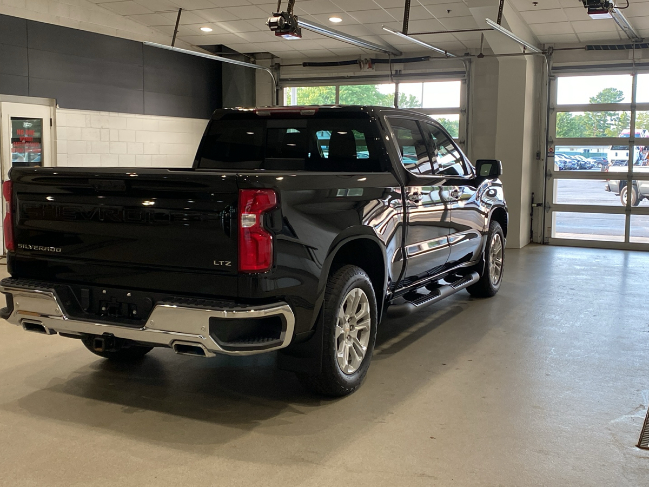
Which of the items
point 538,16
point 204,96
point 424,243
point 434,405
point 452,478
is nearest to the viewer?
point 452,478

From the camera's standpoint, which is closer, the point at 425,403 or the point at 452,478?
the point at 452,478

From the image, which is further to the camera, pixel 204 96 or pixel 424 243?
pixel 204 96

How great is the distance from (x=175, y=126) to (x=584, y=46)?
6579 millimetres

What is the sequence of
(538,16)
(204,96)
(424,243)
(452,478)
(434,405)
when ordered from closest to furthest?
(452,478)
(434,405)
(424,243)
(538,16)
(204,96)

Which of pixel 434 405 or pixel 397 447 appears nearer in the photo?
pixel 397 447

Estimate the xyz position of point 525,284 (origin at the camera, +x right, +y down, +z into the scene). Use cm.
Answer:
(207, 43, 710)

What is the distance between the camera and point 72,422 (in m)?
3.26

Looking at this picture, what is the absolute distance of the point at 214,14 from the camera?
9.71 m

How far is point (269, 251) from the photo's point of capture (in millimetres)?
2965

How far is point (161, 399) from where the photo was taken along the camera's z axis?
3579 mm

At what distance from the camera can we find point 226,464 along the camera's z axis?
9.23 feet

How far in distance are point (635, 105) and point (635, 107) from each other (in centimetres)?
3

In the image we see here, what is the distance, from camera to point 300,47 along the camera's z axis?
1163cm

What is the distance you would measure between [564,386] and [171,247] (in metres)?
2.30

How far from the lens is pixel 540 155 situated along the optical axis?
10.9 meters

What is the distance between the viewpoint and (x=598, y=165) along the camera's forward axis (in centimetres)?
1069

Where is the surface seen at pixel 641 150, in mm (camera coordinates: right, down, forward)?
(4791, -1403, 10430)

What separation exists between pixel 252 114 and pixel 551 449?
268 centimetres

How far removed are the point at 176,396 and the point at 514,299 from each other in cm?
372

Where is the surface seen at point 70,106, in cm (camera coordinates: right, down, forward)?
(-354, -191, 962)

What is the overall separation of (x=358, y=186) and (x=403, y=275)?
863 millimetres

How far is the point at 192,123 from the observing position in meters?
12.0
